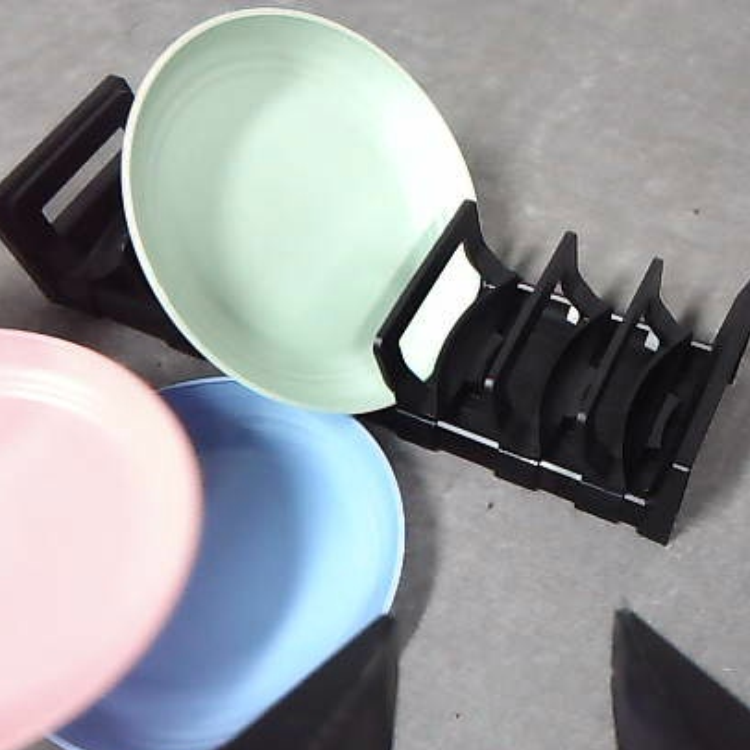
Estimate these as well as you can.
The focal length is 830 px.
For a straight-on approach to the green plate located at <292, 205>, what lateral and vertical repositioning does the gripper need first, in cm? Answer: Left 11 centimetres, up 3 centimetres.
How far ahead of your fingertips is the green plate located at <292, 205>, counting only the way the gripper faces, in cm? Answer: About 35 centimetres.
